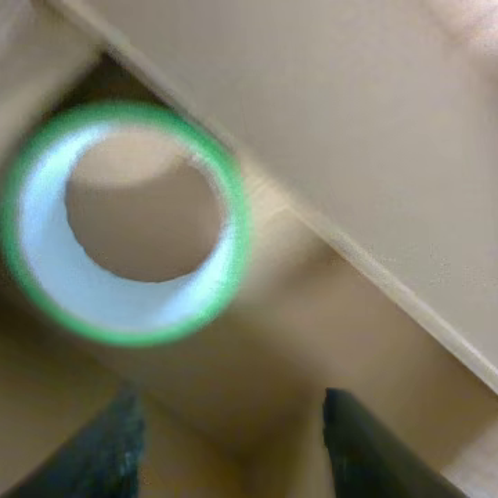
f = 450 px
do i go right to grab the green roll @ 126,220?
Nope.
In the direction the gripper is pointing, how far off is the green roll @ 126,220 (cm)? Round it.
Close to 12 centimeters.
